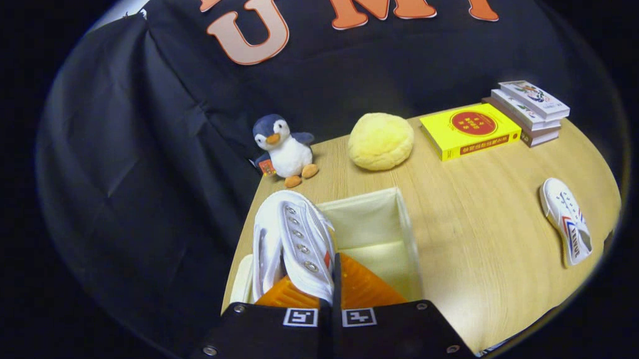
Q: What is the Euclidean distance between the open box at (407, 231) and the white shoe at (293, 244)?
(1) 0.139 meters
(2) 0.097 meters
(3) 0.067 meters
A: (1)
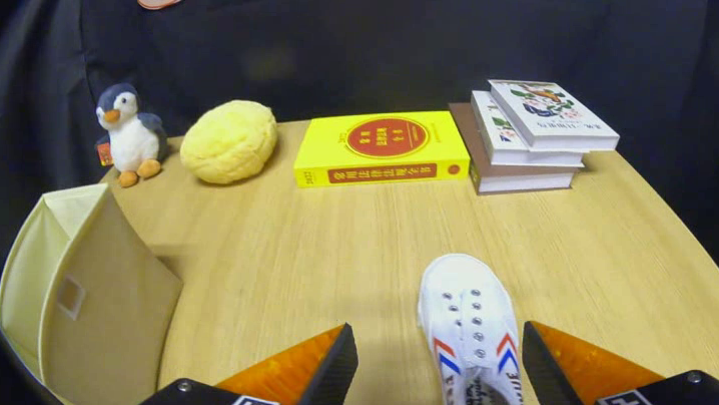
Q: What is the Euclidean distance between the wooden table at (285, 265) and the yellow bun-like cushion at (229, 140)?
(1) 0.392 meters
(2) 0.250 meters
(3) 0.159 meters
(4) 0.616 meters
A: (2)
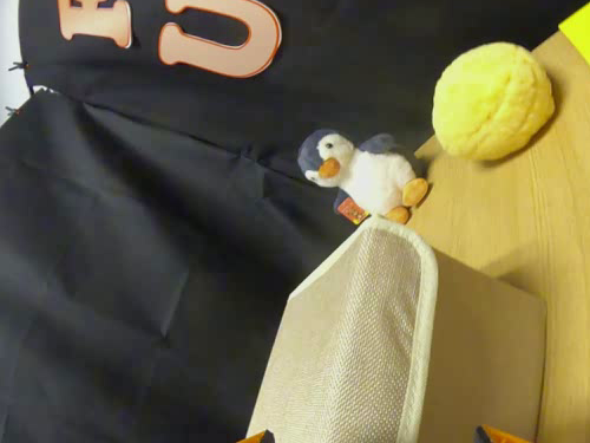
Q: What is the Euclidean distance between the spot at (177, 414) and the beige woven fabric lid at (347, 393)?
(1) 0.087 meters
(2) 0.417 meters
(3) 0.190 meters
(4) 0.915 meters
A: (4)
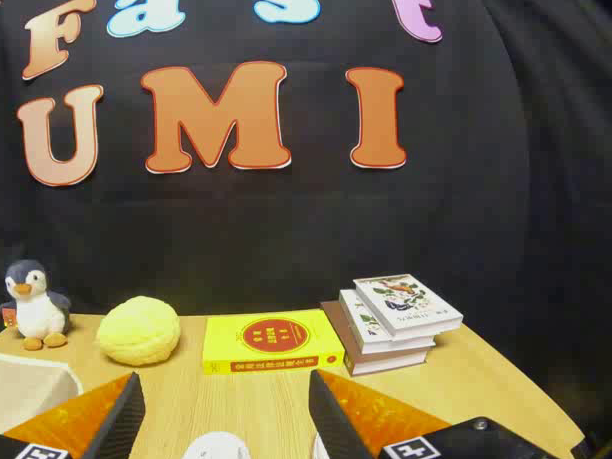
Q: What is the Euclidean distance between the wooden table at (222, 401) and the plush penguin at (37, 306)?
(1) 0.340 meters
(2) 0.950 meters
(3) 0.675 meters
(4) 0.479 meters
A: (4)
